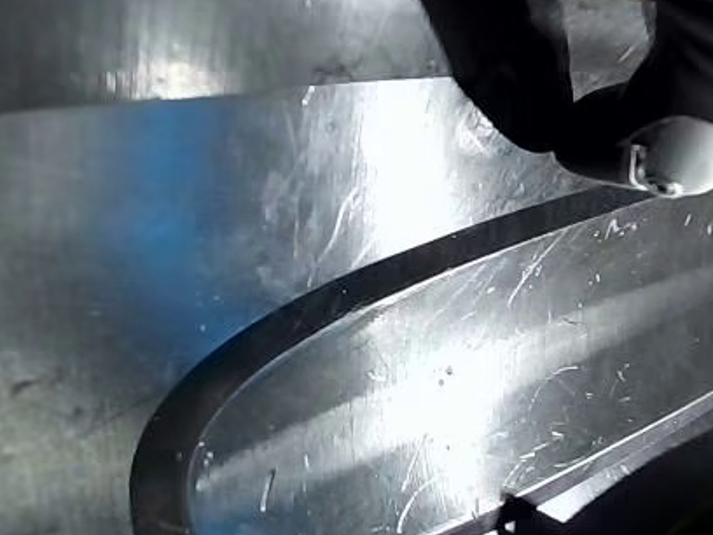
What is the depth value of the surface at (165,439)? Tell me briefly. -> The estimated depth of the surface at (165,439) from the camera is 7.5 centimetres.
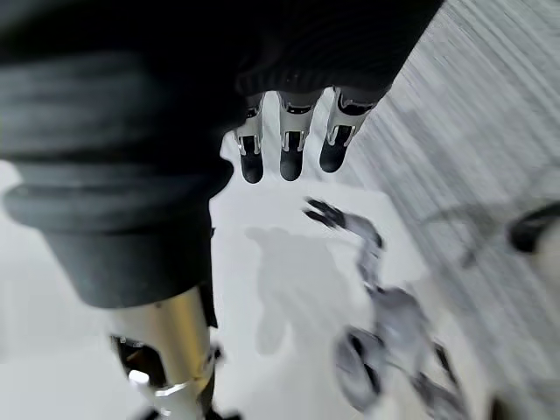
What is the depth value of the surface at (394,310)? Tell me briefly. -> The estimated depth of the surface at (394,310) from the camera is 36.3 centimetres.
